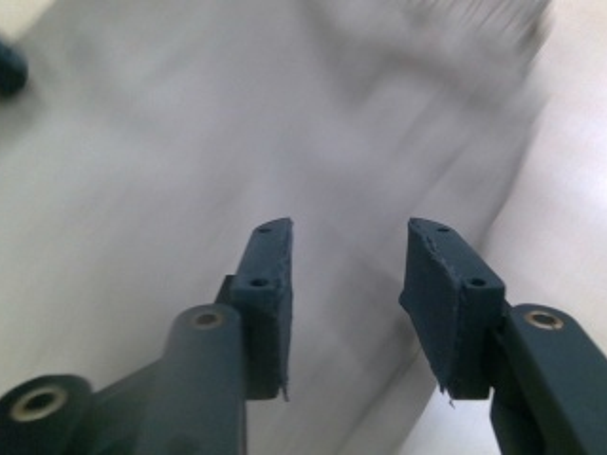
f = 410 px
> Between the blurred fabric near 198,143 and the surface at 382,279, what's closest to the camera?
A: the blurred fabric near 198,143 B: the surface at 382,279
B
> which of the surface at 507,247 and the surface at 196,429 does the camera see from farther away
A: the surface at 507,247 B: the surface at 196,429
A
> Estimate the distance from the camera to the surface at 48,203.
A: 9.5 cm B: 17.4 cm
B
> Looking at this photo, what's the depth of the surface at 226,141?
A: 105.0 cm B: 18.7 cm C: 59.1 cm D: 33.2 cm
B
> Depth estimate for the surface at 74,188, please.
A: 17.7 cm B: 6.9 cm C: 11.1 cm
A
